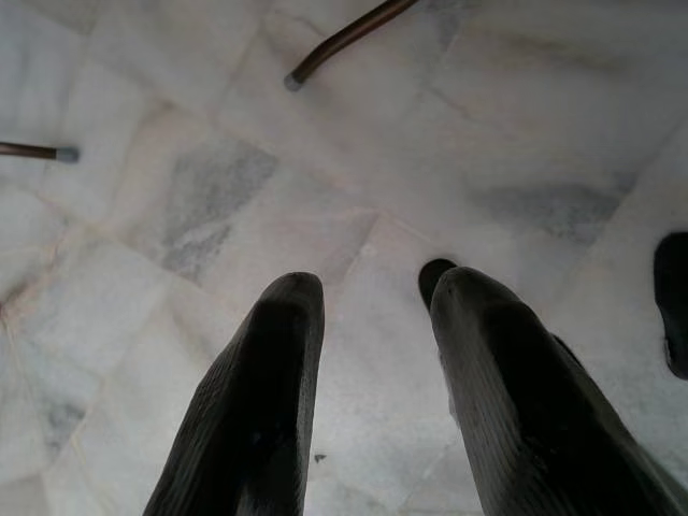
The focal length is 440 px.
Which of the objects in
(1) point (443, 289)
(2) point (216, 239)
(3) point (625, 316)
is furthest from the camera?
(2) point (216, 239)

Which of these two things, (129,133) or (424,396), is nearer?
(424,396)

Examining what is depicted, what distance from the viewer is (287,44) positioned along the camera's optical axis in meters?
0.70

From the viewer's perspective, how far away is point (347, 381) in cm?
68.2

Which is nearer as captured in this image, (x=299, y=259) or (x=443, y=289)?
(x=443, y=289)

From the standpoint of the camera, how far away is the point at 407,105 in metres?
0.66

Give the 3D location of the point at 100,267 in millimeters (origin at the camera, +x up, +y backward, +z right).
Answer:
(-10, -778, -445)

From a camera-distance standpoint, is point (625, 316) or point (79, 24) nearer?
point (625, 316)

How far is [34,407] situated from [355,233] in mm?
689

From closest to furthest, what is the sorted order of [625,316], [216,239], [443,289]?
[443,289], [625,316], [216,239]

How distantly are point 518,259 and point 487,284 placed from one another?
58.0 cm

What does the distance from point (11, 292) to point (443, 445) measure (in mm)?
827

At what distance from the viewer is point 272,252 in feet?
2.31

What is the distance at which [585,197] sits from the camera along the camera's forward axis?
2.019ft

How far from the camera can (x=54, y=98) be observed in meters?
0.83

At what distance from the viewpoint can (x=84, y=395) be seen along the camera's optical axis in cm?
79.1

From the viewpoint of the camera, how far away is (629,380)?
24.11 inches

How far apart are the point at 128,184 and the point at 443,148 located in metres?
0.54

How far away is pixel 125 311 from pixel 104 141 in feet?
1.02

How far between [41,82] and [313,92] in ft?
1.84

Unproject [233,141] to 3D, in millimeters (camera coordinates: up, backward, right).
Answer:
(197, -717, -190)

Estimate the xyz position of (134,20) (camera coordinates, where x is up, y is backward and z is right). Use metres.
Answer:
(0.447, -0.803, -0.398)

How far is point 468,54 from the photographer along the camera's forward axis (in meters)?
0.64
